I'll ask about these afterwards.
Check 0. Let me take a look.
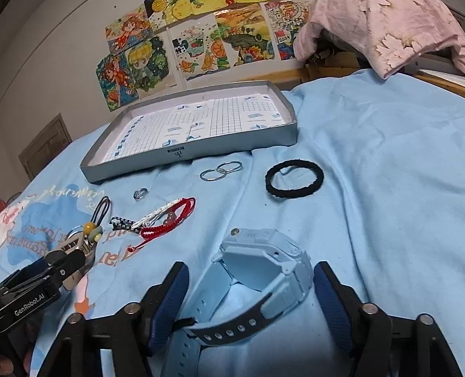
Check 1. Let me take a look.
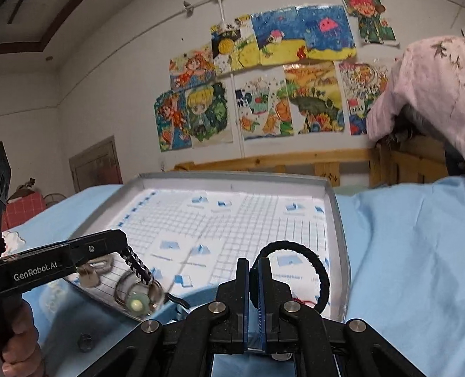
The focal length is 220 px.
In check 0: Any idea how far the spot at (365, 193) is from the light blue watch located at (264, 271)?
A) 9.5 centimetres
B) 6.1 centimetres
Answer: A)
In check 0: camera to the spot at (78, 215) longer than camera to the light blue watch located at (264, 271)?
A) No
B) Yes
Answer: B)
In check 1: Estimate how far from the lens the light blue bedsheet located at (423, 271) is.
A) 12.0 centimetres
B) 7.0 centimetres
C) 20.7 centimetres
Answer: A)
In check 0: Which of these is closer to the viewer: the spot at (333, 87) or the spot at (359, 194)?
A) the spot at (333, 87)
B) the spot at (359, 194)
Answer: B)
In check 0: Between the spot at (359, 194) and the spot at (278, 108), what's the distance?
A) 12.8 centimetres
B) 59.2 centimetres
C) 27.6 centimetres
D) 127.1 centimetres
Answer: C)
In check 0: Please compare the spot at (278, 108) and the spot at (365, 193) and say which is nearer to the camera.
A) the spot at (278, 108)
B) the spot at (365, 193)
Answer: B)
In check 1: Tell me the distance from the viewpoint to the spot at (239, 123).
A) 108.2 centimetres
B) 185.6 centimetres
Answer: A)
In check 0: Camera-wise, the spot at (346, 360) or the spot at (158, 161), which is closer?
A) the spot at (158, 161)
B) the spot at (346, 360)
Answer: B)
